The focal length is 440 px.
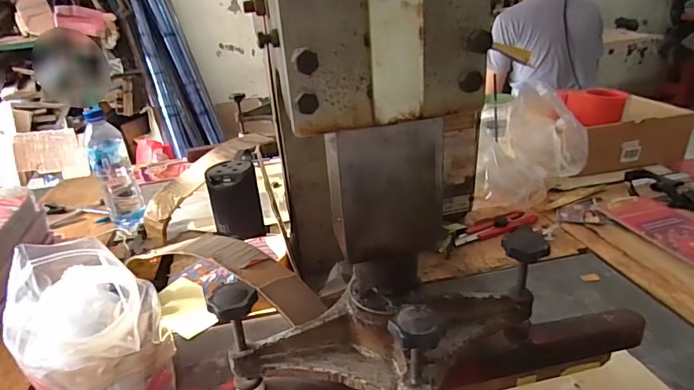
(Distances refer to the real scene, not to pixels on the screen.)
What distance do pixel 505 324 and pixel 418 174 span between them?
0.580 ft

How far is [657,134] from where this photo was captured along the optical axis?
874 mm

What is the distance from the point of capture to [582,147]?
78.5 cm

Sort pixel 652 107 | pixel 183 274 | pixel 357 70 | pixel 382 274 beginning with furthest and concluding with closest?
pixel 652 107 > pixel 183 274 > pixel 382 274 > pixel 357 70

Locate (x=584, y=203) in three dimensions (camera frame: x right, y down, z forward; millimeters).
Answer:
(409, 14, 775)

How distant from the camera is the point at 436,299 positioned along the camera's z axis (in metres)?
0.36

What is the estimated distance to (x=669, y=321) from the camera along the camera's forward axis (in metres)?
0.53

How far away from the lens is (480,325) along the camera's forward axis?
1.215ft

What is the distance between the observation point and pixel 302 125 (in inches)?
9.95

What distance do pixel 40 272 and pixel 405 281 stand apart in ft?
1.29

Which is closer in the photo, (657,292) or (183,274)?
(657,292)

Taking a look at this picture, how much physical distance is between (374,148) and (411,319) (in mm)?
112

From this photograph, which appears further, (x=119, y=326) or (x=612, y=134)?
(x=612, y=134)

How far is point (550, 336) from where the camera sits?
0.41 m

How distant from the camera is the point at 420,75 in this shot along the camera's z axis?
25.0 cm

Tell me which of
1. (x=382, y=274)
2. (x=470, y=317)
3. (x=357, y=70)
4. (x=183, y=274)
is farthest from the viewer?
(x=183, y=274)

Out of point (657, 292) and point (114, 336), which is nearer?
point (114, 336)

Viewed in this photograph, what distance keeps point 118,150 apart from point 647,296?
848 mm

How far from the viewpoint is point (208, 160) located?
782mm

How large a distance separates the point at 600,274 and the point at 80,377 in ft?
2.06

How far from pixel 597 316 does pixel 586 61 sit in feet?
5.40

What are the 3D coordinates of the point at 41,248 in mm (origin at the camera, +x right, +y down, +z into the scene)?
(-336, 58, 481)

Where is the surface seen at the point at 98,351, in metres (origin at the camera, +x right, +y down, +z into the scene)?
(-0.227, 0.143, 0.402)
